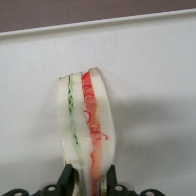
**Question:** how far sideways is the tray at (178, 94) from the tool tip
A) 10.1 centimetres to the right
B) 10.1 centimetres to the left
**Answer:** A)

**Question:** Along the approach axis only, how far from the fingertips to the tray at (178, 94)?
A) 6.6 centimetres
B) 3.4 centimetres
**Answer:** A)

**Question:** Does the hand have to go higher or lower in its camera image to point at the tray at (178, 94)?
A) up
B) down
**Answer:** A)

